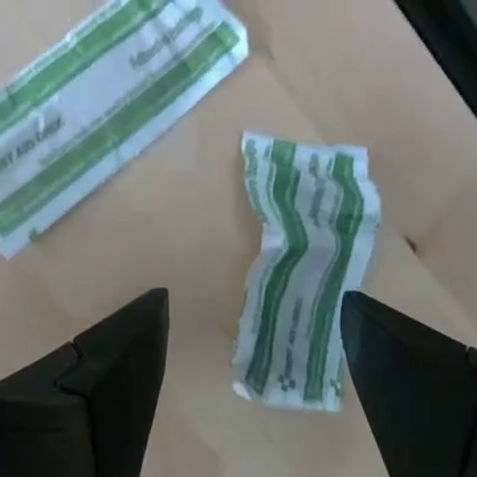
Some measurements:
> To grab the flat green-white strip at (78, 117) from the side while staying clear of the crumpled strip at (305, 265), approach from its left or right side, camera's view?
Left
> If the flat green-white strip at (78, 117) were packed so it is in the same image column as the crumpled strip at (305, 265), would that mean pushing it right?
Yes
